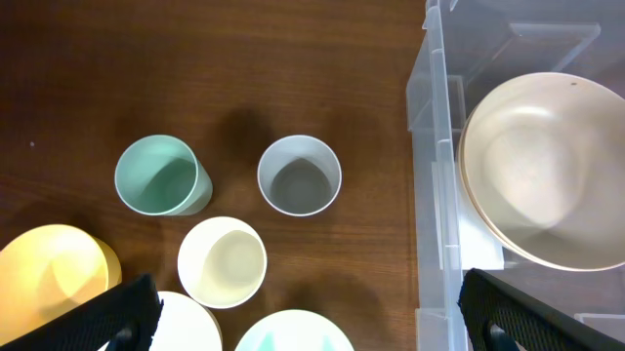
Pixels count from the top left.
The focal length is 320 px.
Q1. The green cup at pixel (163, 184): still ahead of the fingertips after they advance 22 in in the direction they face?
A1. No

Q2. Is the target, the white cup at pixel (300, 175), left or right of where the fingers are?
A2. Left, no doubt.

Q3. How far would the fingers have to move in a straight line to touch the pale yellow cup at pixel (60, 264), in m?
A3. My estimate: 0.381 m.

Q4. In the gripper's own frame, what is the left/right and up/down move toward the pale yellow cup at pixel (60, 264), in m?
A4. Move the gripper 0.280 m to the left and 0.168 m down.

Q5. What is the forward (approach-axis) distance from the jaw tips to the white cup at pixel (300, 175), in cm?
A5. 26.7 cm or so.

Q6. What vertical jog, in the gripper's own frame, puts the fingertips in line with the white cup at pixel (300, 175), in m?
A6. The TCP, moving up or down in the tool frame to center on the white cup at pixel (300, 175), needs to go 0.093 m down.

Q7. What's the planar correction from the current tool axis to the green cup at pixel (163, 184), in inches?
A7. The alignment correction needed for the green cup at pixel (163, 184) in the tool frame is 6.8 in to the left and 3.8 in down.

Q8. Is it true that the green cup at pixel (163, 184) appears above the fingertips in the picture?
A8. Yes.

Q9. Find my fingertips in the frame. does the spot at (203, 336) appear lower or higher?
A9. In the frame, the spot at (203, 336) appears lower than the fingertips.

